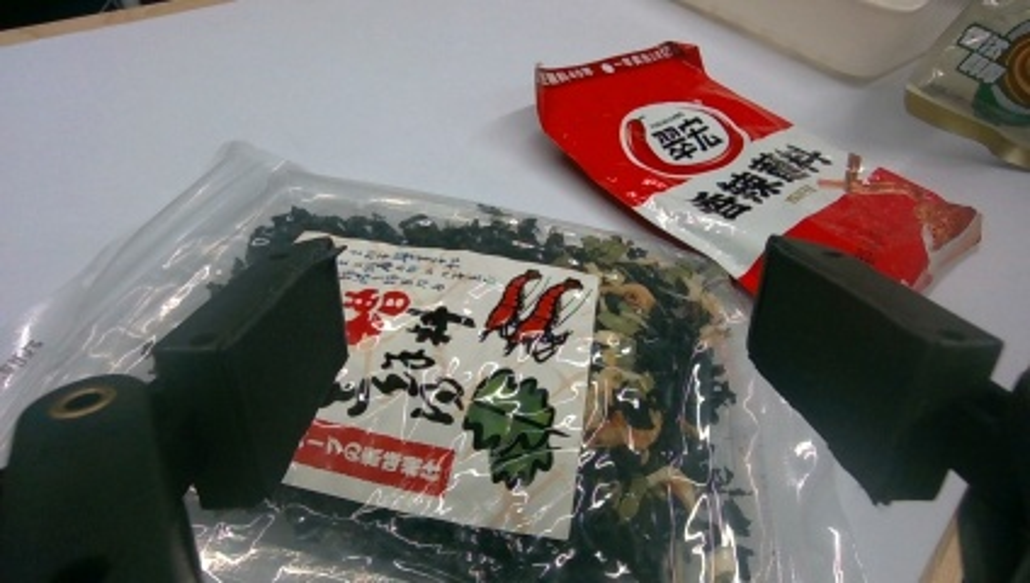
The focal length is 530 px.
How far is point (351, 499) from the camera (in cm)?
14.3
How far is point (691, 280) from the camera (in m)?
0.21
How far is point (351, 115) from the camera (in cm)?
30.0
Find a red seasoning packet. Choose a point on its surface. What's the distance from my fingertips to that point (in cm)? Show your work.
Where the fingertips would meet: pixel (538, 268), depth ≈ 10.8 cm
Red seasoning packet: pixel (695, 156), depth ≈ 29.1 cm
Forward = object depth - fingertip depth = 29.1 - 10.8 = 18.3 cm
Right of the fingertips ≈ 9.5 cm
Down from the fingertips ≈ -7.0 cm
Straight-line distance = √(forward² + right² + down²) = √(18.3² + 9.5² + (-7.0)²) = 21.8 cm
